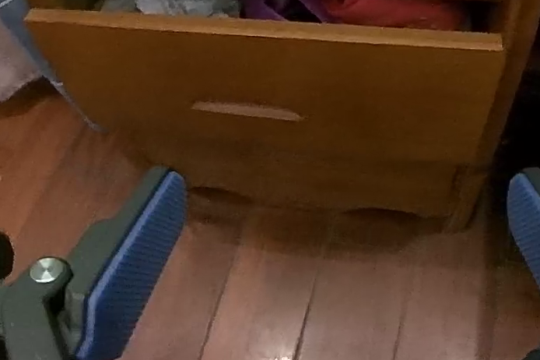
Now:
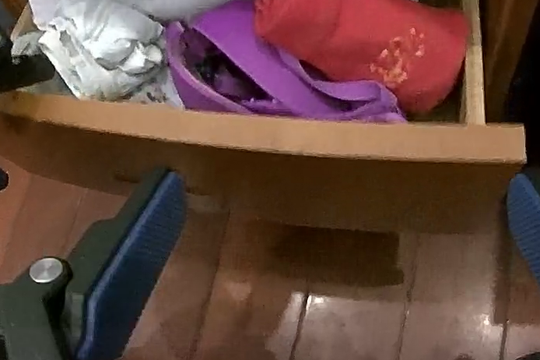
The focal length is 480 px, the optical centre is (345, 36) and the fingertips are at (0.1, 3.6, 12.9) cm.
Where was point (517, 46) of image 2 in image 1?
[507, 102]
